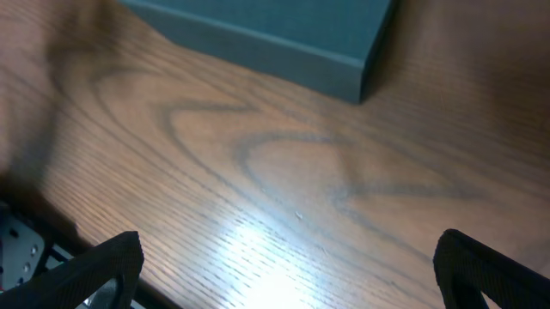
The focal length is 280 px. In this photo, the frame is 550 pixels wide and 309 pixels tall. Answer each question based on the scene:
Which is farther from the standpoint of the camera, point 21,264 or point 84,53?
point 84,53

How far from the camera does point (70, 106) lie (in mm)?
327

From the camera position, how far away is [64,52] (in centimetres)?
33.9

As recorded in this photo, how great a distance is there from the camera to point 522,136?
205 millimetres

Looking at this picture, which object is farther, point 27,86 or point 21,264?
point 27,86

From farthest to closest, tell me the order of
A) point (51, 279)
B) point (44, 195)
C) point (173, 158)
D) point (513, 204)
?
point (44, 195)
point (173, 158)
point (513, 204)
point (51, 279)

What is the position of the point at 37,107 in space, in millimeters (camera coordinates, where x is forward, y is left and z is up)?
(342, 291, 56)

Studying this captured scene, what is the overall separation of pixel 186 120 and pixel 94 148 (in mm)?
119

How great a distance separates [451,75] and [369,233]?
14.3cm

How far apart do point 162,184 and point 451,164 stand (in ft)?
0.855

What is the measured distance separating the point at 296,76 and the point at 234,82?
0.069 metres

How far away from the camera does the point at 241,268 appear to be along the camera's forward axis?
0.823ft

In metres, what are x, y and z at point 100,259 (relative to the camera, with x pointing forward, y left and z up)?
(0.075, 0.047, -0.029)

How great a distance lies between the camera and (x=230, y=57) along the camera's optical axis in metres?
0.256

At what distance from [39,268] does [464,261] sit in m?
0.367

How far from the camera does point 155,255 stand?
276 millimetres

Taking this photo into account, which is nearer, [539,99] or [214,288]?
[539,99]

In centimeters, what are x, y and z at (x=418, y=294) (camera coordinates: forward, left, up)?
(21.2, -11.2, -10.9)

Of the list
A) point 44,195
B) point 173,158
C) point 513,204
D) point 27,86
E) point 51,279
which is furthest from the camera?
point 27,86

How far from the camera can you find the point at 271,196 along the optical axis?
0.251 m

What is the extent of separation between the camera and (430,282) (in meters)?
0.211

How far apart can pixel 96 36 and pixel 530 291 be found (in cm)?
41.2

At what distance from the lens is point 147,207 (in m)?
0.284
